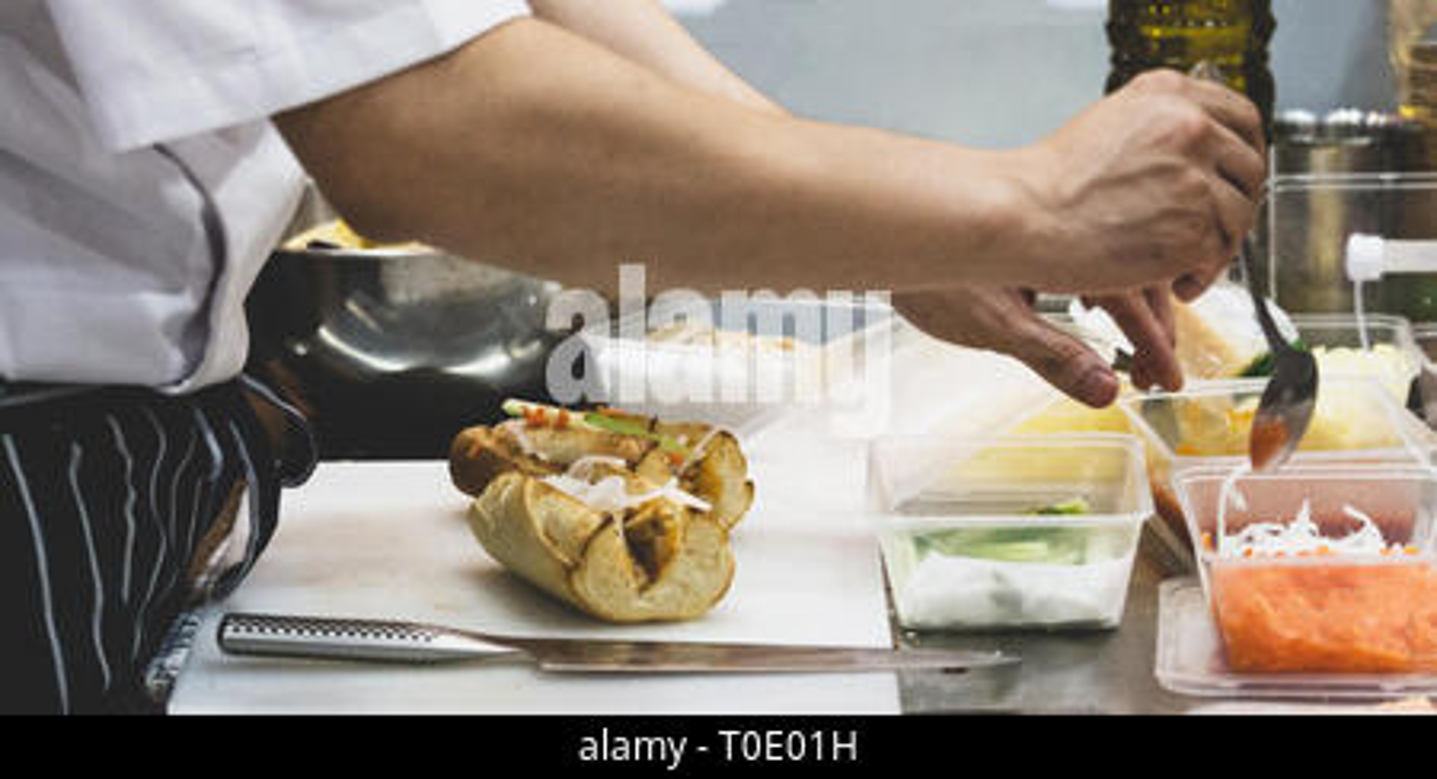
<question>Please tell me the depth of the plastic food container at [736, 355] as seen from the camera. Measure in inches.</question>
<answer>58.1 in</answer>
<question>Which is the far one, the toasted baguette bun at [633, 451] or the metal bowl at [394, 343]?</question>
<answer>the metal bowl</answer>
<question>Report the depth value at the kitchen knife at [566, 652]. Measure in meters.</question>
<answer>1.144 m</answer>
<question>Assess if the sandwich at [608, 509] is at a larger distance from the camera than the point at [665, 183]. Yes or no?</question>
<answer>yes</answer>
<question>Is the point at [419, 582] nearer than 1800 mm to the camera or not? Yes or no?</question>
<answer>yes</answer>
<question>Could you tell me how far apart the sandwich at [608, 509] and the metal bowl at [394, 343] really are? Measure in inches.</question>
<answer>15.4 in</answer>
